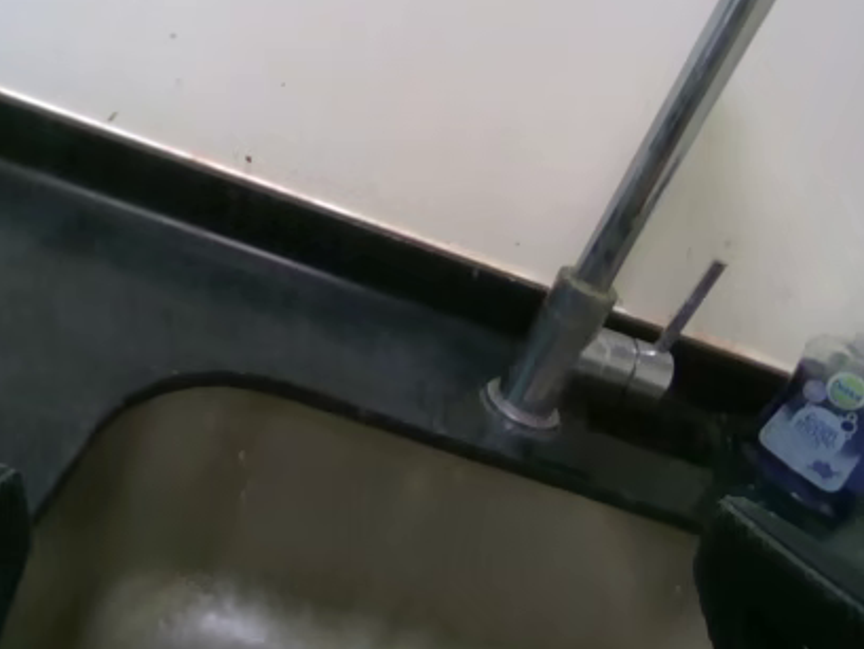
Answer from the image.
**Along the direction of approach, how far does the tall faucet lie ahead of the tips (mm)?**
Along the gripper's pointing direction, the tall faucet lies ahead of the fingertips by 281 mm.

**How big is the sideways gap from the hand to the tall faucet, and which way (mm)?**
The left/right displacement of the tall faucet relative to the tool tip is 119 mm right.

